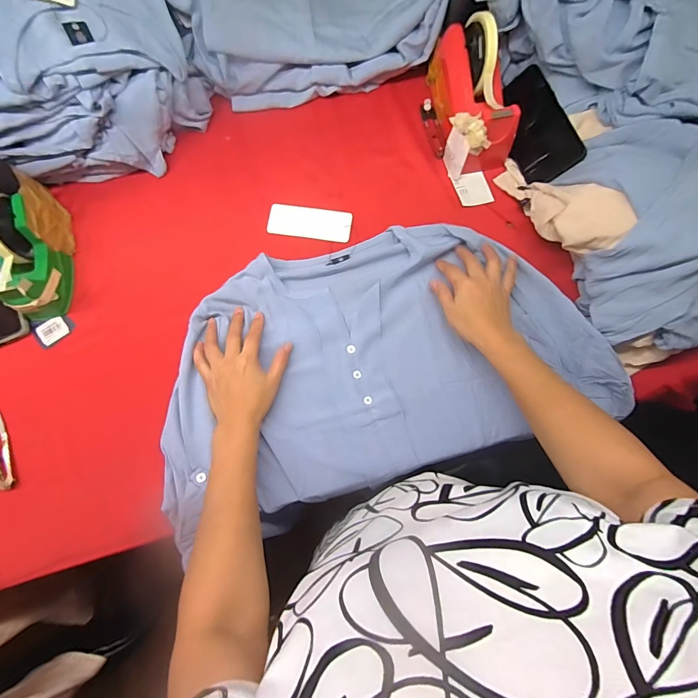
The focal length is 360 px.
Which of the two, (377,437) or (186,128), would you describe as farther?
(186,128)

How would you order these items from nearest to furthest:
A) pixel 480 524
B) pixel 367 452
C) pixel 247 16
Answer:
pixel 480 524, pixel 367 452, pixel 247 16

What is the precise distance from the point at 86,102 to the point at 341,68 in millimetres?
349

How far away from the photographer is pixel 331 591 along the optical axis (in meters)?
0.236

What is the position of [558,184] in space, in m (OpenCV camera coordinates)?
(0.290, -0.228, 0.505)

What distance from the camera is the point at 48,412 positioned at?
0.474 m

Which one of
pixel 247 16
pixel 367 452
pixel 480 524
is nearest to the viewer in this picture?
pixel 480 524

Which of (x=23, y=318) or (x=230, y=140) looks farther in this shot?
(x=230, y=140)

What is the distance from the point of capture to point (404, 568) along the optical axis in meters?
0.240

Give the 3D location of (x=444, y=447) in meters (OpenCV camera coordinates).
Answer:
(0.124, 0.128, 0.475)

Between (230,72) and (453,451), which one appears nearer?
(453,451)

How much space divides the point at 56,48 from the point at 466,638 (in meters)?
0.688

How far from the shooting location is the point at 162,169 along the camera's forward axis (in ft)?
1.803

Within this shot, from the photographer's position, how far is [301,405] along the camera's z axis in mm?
477

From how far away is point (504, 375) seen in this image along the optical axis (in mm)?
435

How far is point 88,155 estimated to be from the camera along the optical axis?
1.651 ft

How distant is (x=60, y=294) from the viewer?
491 mm

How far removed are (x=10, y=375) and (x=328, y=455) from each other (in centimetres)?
42.4

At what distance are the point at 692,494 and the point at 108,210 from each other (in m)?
0.762

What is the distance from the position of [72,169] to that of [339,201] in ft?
1.247

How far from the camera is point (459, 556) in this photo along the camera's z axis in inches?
9.50

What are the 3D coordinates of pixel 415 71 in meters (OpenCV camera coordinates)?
(0.108, -0.450, 0.592)

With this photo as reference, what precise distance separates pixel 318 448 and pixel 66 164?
1.706ft
